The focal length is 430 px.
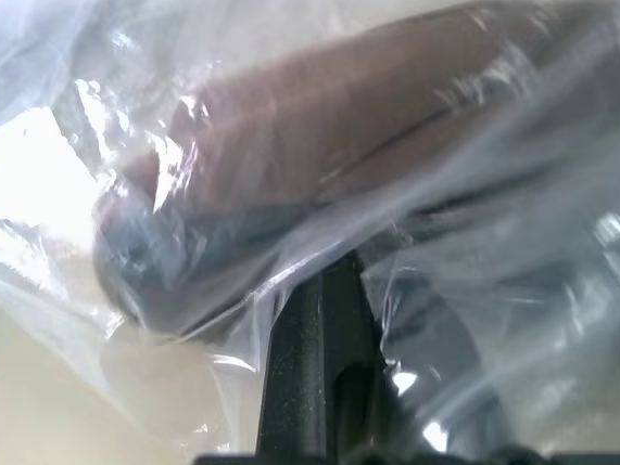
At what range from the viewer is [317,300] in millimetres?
72

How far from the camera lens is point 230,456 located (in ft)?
0.20

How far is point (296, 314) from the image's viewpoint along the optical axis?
7.2 centimetres

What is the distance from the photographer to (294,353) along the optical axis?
2.60 inches

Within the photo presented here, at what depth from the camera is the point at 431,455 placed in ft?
0.19

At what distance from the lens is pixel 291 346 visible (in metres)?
0.07
